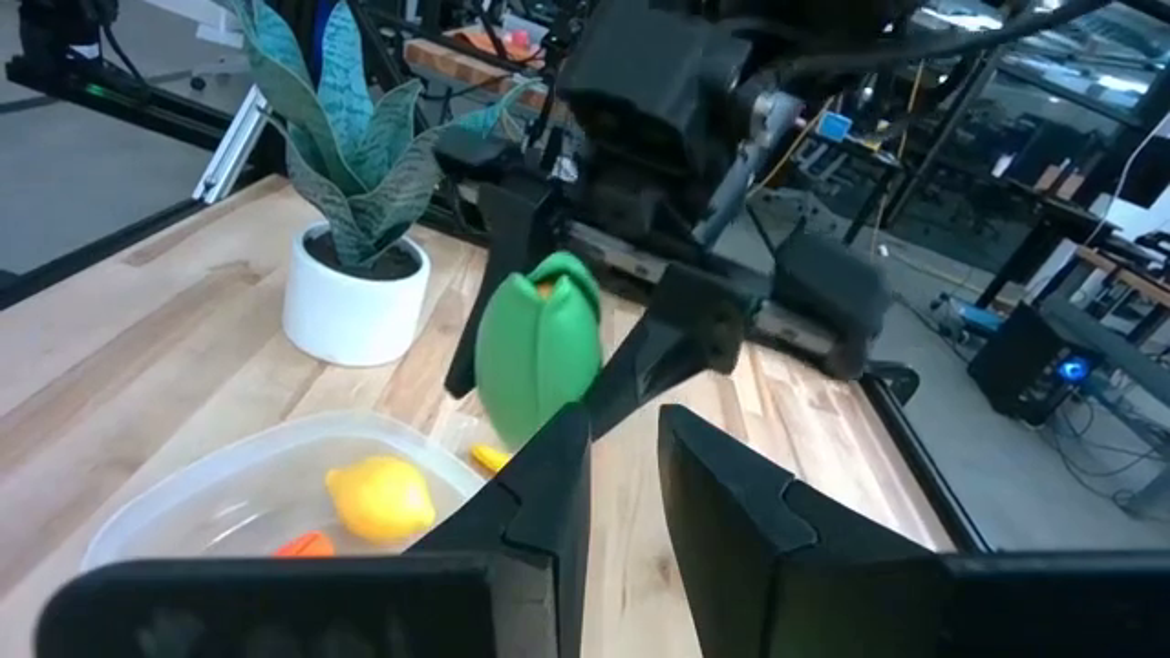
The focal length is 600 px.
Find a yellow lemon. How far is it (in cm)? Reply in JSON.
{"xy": [375, 487], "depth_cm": 30.7}
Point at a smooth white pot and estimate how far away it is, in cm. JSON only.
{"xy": [351, 317], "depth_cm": 41.6}
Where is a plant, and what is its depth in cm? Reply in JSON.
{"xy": [362, 167], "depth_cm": 38.0}
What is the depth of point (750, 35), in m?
0.187
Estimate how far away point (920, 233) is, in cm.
461.6
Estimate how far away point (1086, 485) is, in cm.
265.1
